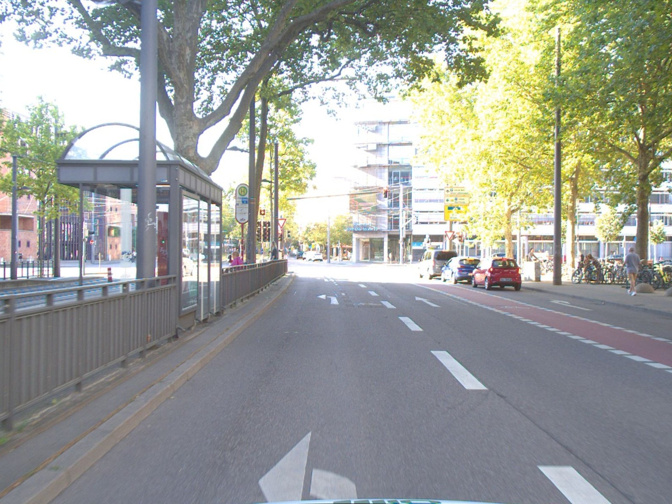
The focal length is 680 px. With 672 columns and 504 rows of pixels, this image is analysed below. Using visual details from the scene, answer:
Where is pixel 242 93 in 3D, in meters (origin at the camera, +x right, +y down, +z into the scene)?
(-2.26, -3.69, 16.51)

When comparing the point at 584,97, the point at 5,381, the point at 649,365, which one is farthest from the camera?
the point at 584,97

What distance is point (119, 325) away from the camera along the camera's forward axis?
761 cm

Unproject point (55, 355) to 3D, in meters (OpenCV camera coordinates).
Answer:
(-2.35, 0.83, 5.76)

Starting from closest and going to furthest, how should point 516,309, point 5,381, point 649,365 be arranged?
point 5,381
point 649,365
point 516,309

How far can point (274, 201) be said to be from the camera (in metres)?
41.6

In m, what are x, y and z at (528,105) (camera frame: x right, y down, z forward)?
(11.09, -8.08, 38.87)

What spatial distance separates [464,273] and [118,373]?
102 feet

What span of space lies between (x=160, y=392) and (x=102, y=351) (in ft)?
2.41

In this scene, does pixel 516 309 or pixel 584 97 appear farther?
pixel 584 97

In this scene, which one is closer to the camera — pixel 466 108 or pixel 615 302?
pixel 615 302

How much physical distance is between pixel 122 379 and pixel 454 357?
5037 millimetres

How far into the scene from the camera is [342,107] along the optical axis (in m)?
28.8

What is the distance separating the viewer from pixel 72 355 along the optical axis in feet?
20.3

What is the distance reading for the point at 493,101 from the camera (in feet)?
115

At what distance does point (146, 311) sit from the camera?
339 inches

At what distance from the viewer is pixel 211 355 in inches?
378

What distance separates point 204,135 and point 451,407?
37.4 ft

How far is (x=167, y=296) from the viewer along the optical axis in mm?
9691

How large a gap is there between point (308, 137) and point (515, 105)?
11.9 m

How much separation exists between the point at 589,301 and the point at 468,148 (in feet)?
58.8

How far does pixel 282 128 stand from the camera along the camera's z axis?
39.5 m
